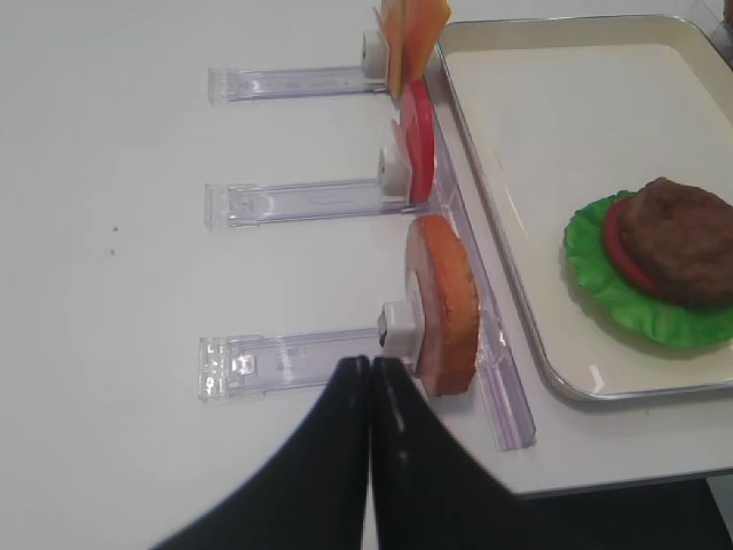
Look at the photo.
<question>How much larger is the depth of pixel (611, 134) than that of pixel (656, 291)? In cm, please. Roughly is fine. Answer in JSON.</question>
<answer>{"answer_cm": 13}</answer>
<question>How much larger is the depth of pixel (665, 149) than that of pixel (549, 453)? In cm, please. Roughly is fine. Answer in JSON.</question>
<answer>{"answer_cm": 15}</answer>
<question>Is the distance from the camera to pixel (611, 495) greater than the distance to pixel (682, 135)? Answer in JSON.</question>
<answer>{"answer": false}</answer>
